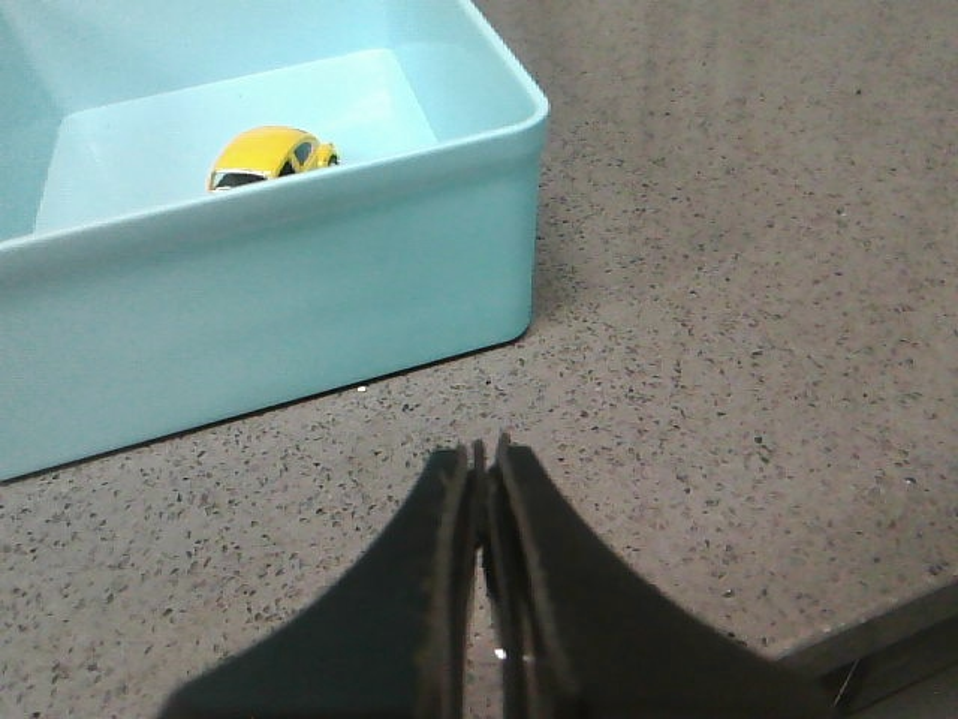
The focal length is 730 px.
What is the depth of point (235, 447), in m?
0.279
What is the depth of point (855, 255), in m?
0.321
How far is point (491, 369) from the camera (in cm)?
29.5
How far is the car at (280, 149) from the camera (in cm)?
36.5
